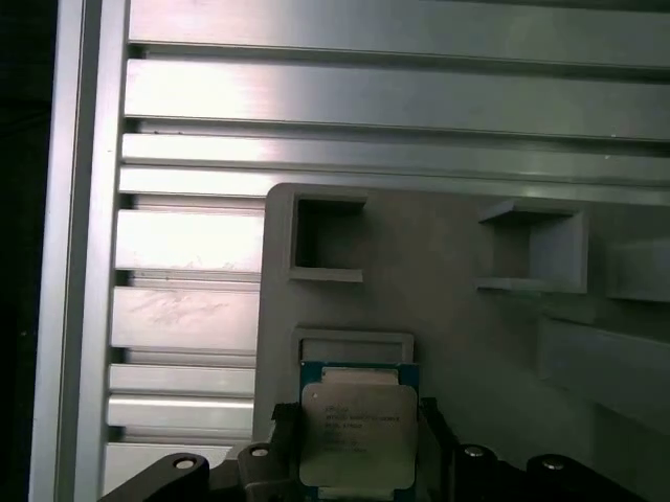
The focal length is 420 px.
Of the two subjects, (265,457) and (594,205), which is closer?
(265,457)

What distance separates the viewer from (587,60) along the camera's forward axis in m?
0.22

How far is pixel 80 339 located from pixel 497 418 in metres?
0.22

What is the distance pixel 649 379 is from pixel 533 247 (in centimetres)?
8.2

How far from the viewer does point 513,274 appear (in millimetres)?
210

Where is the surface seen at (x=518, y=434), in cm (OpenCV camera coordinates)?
(9.4, 9.0, 20.8)

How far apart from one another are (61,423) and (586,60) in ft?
1.10

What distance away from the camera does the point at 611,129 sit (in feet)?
0.72

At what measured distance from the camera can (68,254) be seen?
0.21m

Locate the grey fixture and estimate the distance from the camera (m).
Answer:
[461,315], 0.209 m

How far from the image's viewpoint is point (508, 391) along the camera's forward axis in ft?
0.68

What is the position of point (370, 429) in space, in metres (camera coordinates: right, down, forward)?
(0.013, 0.063, 0.150)

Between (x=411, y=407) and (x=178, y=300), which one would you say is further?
(x=178, y=300)

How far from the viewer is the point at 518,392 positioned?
0.683 feet

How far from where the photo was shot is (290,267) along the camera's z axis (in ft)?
0.55

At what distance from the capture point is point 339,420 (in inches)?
5.92

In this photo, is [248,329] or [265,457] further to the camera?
[248,329]

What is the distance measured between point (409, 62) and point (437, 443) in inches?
7.45
